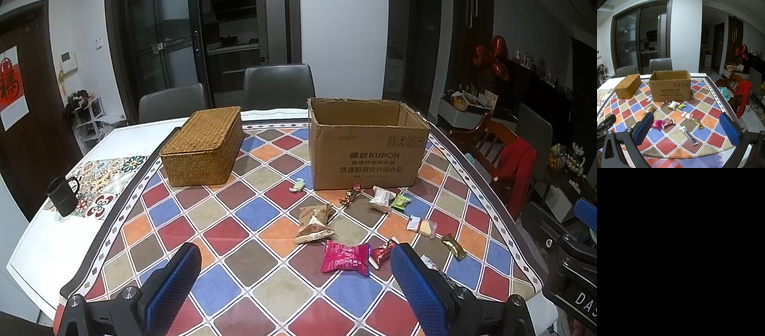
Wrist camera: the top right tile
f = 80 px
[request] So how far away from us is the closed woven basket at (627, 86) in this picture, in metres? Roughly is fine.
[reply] The depth is 0.48 metres.
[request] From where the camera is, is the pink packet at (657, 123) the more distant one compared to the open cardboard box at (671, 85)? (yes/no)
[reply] No
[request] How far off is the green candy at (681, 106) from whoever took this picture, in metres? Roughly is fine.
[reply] Its depth is about 0.43 metres.
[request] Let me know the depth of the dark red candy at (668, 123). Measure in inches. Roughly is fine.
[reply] It's 13 inches away.
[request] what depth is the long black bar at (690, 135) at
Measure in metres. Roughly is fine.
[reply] I'd estimate 0.27 metres.
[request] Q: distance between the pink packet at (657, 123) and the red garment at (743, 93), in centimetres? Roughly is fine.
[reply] The distance is about 75 centimetres.
